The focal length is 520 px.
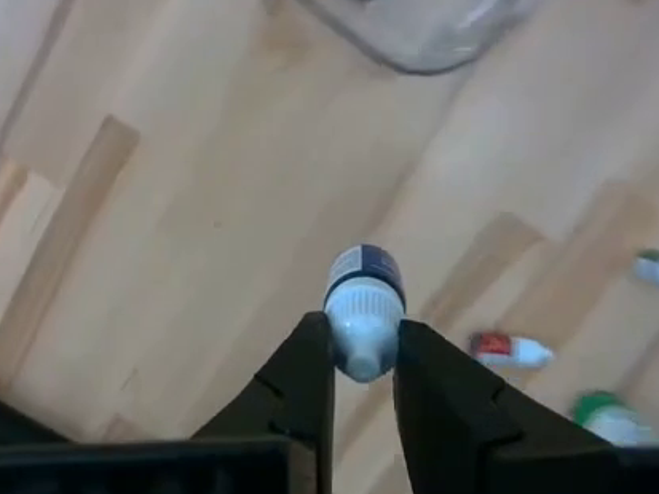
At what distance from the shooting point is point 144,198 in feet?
0.99

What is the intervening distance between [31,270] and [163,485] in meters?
0.33

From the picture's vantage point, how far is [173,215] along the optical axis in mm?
305

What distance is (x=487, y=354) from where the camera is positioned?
312 mm

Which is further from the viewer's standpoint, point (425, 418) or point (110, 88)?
point (110, 88)

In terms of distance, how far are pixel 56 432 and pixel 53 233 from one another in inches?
5.27

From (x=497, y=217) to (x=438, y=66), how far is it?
3.65 inches

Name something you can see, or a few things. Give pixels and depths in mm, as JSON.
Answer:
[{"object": "tiny food coloring bottle", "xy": [364, 298], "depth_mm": 104}]

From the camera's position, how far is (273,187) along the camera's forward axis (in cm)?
30.1

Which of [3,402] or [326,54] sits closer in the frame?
[326,54]

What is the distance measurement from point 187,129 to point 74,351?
15.8 centimetres

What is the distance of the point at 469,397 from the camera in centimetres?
7.1

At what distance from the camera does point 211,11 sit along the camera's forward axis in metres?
0.28

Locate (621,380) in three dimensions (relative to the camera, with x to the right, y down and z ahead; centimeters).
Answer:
(18.4, 8.4, 32.5)

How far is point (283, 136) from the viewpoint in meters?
0.29

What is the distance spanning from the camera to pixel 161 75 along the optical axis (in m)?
0.29

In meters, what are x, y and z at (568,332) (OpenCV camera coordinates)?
(0.147, 0.053, 0.319)

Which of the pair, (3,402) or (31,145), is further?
(3,402)
